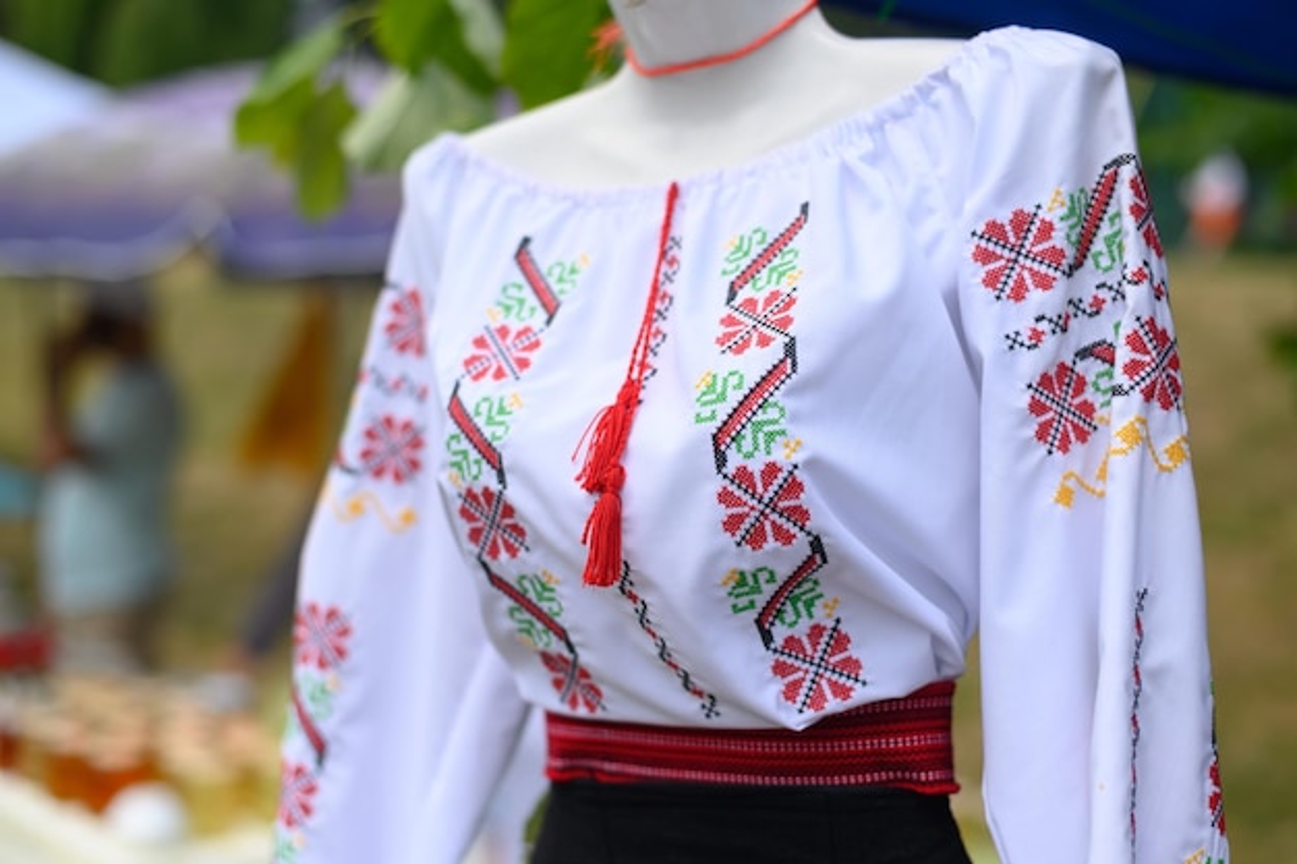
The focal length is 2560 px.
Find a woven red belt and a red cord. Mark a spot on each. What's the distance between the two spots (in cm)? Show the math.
Woven red belt: at (769, 753), depth ≈ 161.6 cm
Red cord: at (614, 436), depth ≈ 158.1 cm
Difference across the image ≈ 22.3 cm
Depth difference = 161.6 - 158.1 = 3.5 cm
Straight-line distance = √(difference across the image² + depth difference²) = √(22.3² + 3.5²) = 22.6 cm
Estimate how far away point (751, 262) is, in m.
1.612
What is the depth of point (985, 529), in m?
1.544
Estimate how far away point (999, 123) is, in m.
1.559
